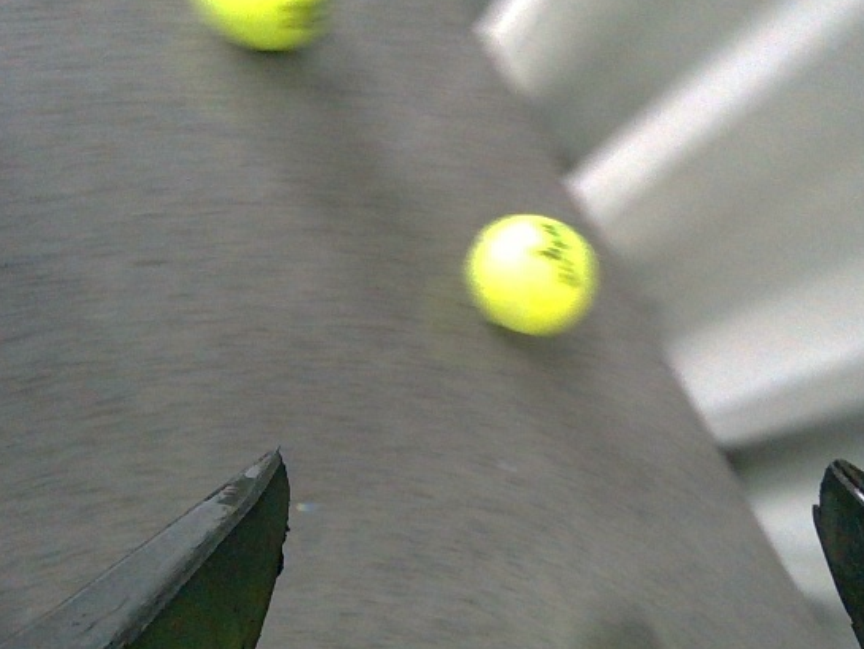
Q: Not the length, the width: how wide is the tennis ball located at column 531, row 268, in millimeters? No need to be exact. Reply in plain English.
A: It's about 76 millimeters across.
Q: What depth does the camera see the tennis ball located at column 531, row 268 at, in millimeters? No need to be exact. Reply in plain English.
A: Maybe 339 millimeters.
